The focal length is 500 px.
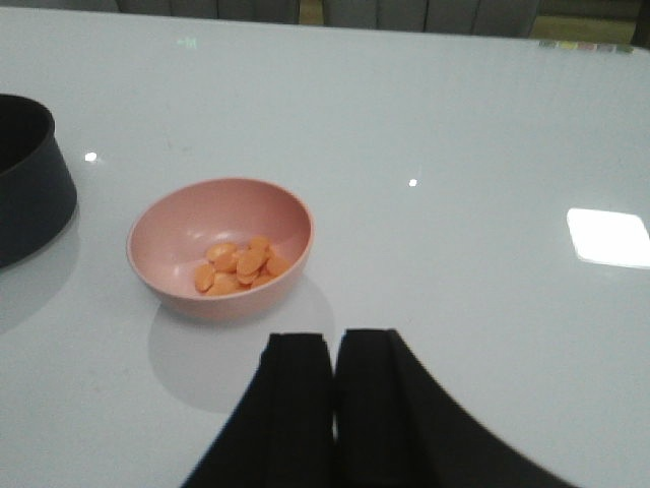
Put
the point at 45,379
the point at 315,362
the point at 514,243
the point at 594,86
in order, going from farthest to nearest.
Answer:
the point at 594,86, the point at 514,243, the point at 45,379, the point at 315,362

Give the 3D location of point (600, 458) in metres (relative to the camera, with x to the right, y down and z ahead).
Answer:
(0.166, 0.135, 0.300)

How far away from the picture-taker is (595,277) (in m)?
0.410

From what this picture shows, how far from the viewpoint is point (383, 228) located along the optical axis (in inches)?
17.87

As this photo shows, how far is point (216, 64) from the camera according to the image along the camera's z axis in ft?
2.338

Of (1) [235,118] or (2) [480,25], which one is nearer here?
(1) [235,118]

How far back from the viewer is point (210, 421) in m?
0.318

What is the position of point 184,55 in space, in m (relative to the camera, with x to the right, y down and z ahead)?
(-0.203, -0.258, 0.737)

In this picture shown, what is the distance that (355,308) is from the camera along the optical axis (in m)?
0.383

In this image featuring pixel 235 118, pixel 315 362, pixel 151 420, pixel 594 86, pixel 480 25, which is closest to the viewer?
pixel 315 362

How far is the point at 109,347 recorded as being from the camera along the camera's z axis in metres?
0.360

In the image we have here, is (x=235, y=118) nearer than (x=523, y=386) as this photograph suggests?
No

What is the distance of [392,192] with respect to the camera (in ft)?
1.616

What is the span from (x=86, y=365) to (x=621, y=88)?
0.688 m

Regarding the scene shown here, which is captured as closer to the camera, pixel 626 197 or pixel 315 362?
pixel 315 362

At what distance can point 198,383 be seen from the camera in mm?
337

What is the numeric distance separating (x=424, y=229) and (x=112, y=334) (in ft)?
0.890

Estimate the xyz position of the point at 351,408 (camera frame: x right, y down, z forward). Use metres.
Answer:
(0.006, 0.034, 0.098)

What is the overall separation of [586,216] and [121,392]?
418mm

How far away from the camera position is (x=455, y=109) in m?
0.617

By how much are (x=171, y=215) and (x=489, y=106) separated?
42.0cm

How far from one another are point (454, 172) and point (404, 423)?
0.454 meters

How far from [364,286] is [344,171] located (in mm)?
161
